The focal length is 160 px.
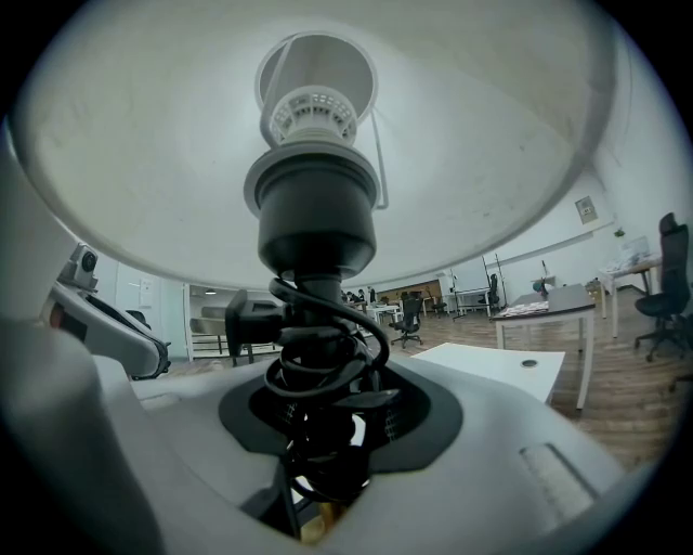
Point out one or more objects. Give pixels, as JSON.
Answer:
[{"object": "black cord", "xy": [345, 317]}]

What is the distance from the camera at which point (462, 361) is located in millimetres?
514

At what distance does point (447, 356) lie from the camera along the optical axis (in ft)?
1.99

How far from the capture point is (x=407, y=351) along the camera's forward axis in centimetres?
260.8

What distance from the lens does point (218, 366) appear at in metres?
2.43

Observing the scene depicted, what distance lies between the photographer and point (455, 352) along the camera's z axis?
2.020 feet
